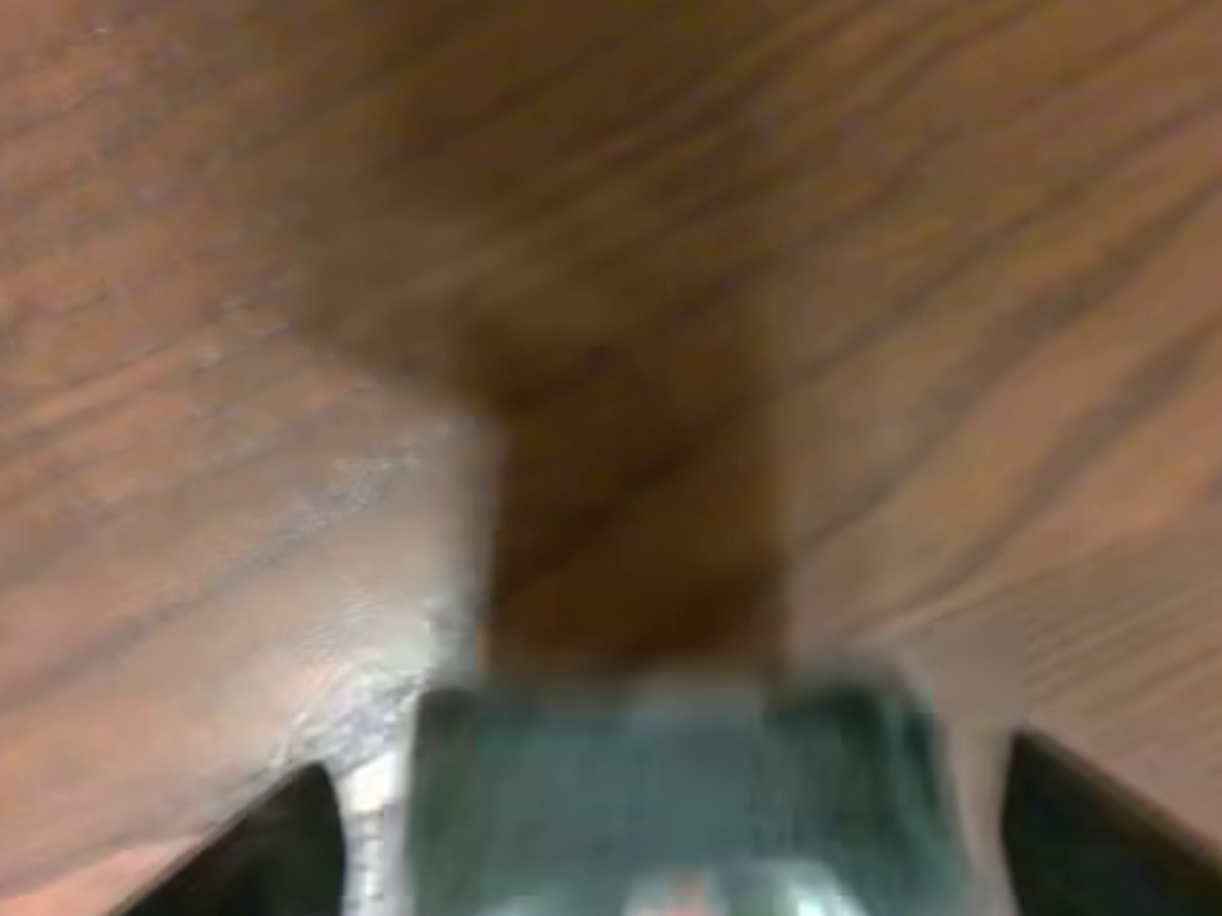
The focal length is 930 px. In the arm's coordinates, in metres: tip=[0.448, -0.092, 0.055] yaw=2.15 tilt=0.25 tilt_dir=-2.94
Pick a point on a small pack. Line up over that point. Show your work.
Small pack: pixel (673, 797)
Where the gripper would land: (616, 621)
Gap right in the image ≈ 0.008 m
Gap up in the image ≈ -0.024 m
Image right, in the arm's axes = (cos(yaw), sin(yaw)) = (cos(2.15), sin(2.15)) = (-0.547, 0.837)
Image up, in the arm's axes = (-sin(yaw), cos(yaw)) = (-0.837, -0.547)
Move = gap right · image right + gap up · image up = 0.008 · (-0.547, 0.837) + (-0.024) · (-0.837, -0.547) = (0.016, 0.020) m
New position = tip + move = (0.448, -0.092) + (0.016, 0.020) = (0.464, -0.072) m
Length of the move = √(0.016² + 0.020²) = 0.026 m
Lined up already (within 0.02 m)? 0.026 ≥ 0.02, so no
